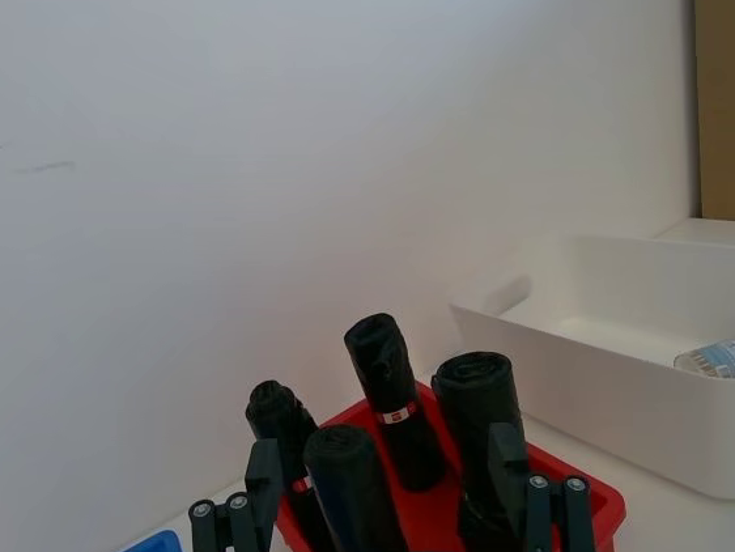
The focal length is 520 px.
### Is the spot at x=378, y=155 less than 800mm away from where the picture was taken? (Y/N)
Y

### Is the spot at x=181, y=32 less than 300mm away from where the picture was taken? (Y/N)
N

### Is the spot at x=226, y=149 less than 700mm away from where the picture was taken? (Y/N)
Y

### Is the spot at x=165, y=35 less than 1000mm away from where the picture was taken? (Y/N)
Y

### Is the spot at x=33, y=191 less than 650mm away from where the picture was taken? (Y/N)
Y

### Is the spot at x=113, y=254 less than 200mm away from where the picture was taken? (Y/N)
N

